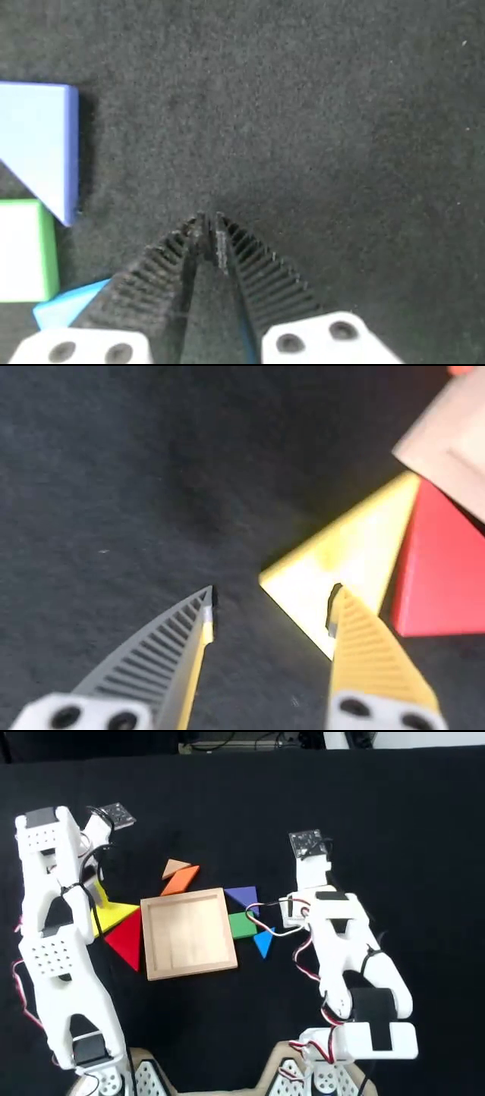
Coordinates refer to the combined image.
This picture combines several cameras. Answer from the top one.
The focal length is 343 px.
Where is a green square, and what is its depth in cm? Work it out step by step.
Pixel: (26, 251)
Endpoints: (29, 199), (29, 301)
Apparent size = 301 - 199 = 102 px
Real size ≈ 3.6 cm
Distance = focal length × real size / apparent size = 343 × 3.6 / 102 = 12.1 cm
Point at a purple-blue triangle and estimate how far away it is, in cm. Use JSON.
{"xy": [42, 144], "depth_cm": 11.7}
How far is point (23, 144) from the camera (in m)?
0.117
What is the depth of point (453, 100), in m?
0.126
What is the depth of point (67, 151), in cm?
11.9
